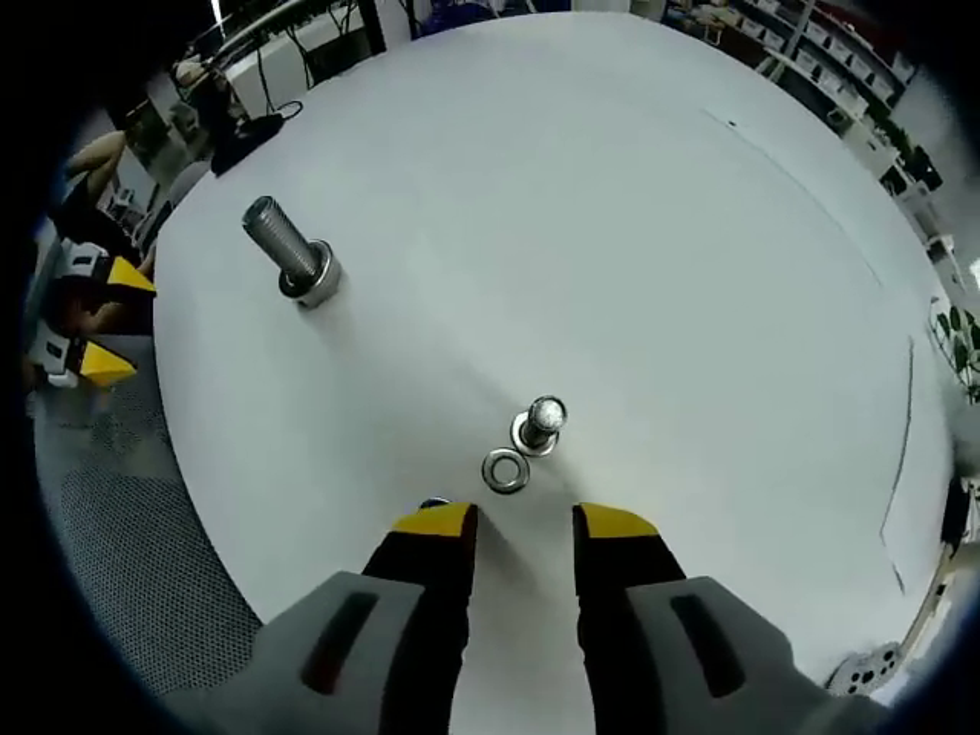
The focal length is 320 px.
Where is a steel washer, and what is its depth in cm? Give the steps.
Position in the image: (504, 472)
Endpoints: (481, 470), (529, 470)
Apparent span = 529 − 481 = 48 px
Real span ≈ 2.0 cm
Distance from the camera = focal length × real span ÷ apparent span = 320 × 2.0 ÷ 48 = 13.3 cm
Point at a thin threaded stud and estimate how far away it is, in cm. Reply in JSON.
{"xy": [542, 421], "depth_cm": 7.8}
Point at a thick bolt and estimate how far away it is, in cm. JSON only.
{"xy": [291, 253], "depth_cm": 12.4}
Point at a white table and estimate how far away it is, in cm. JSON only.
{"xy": [613, 199], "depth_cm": 17.2}
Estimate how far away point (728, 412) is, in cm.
13.4
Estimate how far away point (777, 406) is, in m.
0.13
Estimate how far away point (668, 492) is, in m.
0.12
